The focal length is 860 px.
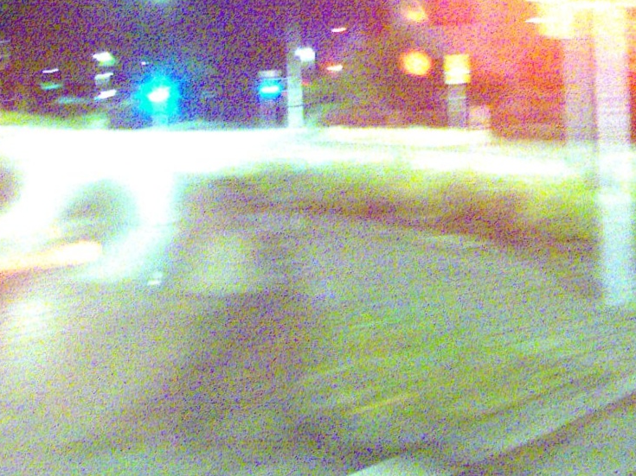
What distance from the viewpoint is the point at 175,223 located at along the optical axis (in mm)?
10799

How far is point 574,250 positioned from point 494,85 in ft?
92.1

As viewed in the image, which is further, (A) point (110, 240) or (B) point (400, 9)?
(B) point (400, 9)

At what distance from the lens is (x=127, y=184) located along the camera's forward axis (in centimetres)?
1546

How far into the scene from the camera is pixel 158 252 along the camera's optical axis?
8575 millimetres

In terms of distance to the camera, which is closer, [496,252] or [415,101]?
[496,252]

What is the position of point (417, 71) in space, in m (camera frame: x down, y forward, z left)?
(-7.12, 38.08, -4.37)

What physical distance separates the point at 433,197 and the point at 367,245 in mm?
2608

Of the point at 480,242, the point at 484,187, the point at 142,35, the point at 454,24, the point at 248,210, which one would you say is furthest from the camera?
the point at 142,35

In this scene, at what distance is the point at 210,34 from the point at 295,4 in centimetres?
977

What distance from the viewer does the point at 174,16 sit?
6225 cm

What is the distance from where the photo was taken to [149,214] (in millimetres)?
11598

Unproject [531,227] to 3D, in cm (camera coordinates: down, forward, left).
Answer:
(-14, 1028, -242)

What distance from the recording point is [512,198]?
10657 millimetres

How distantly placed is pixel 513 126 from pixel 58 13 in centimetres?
4000

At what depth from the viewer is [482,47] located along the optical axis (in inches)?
1638

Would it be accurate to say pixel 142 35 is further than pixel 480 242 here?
Yes

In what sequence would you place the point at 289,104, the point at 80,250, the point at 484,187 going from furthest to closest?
the point at 289,104 → the point at 484,187 → the point at 80,250

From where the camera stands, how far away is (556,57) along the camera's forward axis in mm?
41254

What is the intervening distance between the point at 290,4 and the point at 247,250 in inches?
2047

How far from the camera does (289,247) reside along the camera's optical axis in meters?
8.99

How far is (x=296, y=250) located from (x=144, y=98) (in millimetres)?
70687

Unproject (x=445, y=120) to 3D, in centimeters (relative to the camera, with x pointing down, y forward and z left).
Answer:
(-467, 3567, -515)
